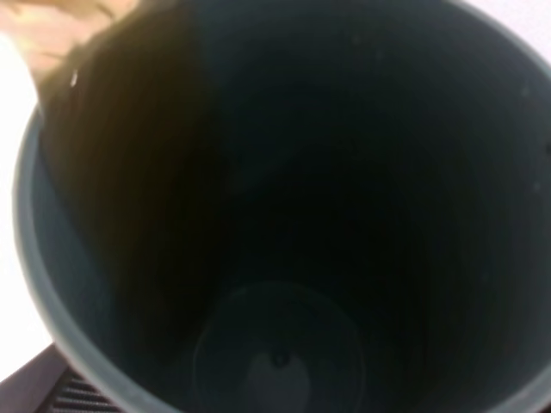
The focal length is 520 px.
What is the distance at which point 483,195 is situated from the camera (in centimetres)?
10.5

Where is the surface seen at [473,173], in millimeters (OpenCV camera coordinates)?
(39, -7, 106)

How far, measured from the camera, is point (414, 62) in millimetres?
100

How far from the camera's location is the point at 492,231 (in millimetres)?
104

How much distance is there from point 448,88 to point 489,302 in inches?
1.68

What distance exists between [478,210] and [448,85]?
0.026 meters

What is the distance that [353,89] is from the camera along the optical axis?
0.367 ft

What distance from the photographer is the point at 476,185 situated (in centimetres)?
10.6

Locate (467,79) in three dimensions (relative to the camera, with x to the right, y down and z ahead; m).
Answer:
(0.035, -0.024, 0.098)

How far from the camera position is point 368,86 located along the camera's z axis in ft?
0.360

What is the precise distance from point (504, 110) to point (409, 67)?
0.063 ft

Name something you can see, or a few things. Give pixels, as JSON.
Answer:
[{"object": "tipped teal cup", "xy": [284, 216]}]

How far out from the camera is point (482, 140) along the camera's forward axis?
0.333ft

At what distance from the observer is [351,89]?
0.367ft
